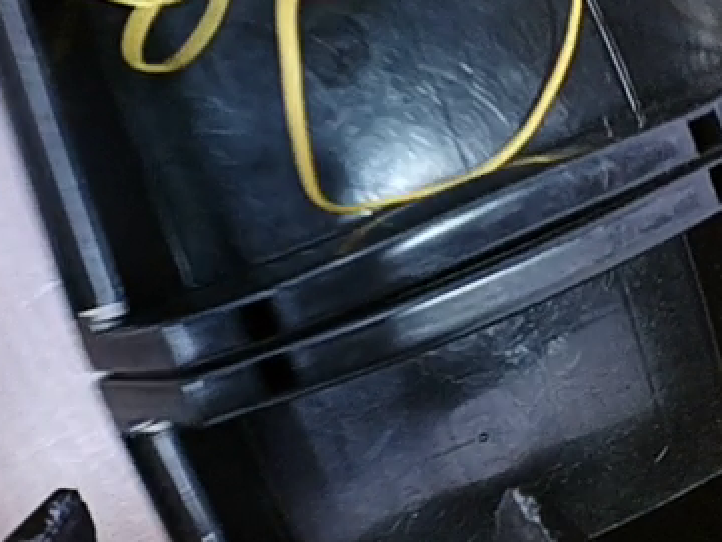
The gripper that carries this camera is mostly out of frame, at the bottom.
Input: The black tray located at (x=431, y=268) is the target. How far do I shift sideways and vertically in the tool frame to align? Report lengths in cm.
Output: right by 2.4 / up by 2.6
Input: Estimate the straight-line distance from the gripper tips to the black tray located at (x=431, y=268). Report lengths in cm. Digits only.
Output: 4.9
